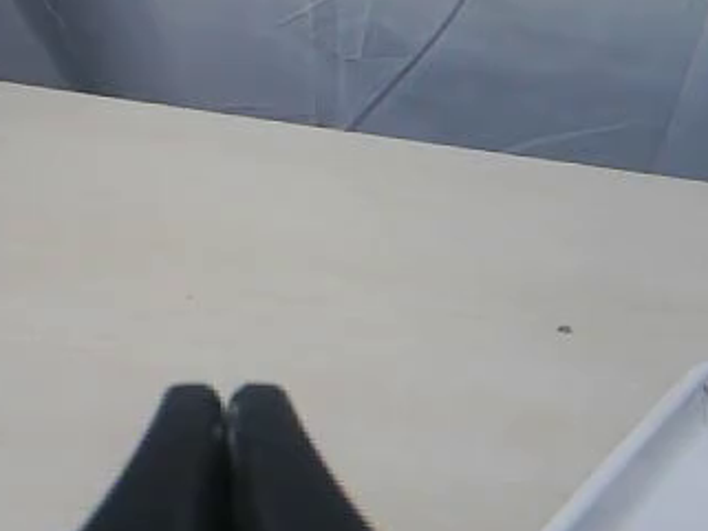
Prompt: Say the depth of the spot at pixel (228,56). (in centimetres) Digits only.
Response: 76.5

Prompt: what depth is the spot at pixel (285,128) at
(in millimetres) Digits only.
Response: 671

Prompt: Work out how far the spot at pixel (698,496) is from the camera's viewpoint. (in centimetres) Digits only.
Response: 45.1

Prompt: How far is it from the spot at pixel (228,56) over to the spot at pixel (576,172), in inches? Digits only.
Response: 9.9

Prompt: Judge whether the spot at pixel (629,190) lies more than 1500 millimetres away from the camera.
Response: No.

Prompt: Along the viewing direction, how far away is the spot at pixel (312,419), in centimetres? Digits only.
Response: 43.4

